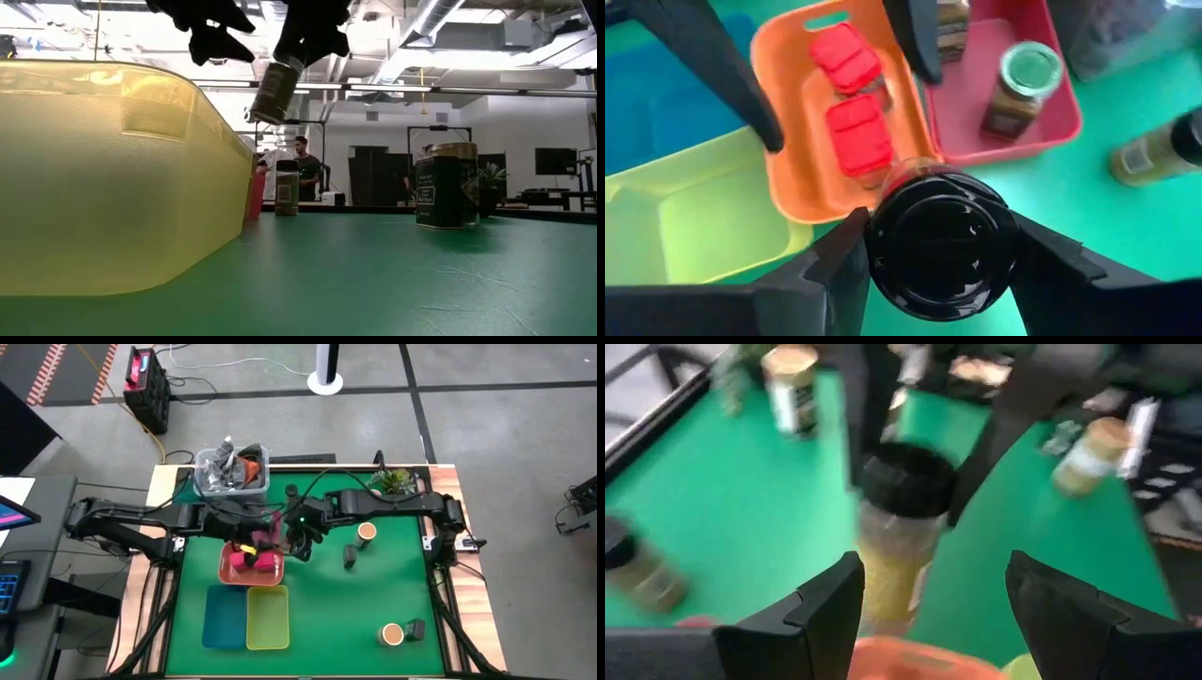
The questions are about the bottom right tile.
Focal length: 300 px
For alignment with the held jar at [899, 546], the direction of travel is left.
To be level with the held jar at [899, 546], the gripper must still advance 1.0 in.
